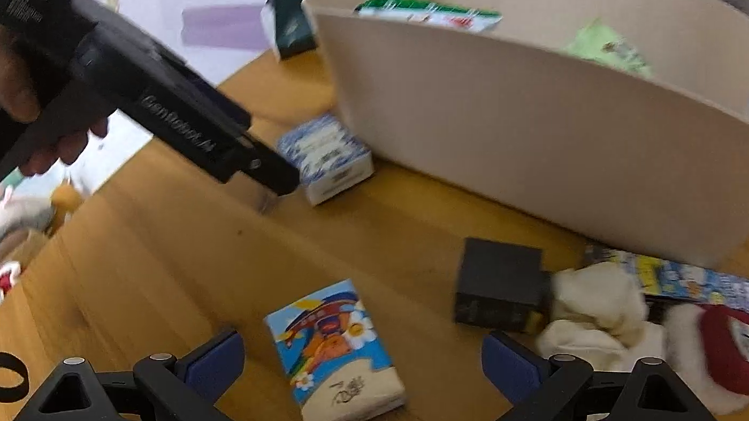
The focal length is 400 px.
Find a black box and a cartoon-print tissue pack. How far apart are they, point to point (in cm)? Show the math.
Black box: at (497, 290), depth ≈ 17.2 cm
Cartoon-print tissue pack: at (334, 357), depth ≈ 17.8 cm
Difference across the image ≈ 8.0 cm
Depth difference = 17.8 − 17.2 = 0.6 cm
Distance = √(difference across the image² + depth difference²) = √(8.0² + 0.6²) = 8.0 cm
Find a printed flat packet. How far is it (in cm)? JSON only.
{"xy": [703, 280], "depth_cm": 15.6}
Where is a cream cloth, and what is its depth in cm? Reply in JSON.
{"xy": [594, 320], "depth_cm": 14.9}
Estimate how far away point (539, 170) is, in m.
0.18
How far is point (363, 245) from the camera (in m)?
0.24
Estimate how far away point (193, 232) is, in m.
0.27
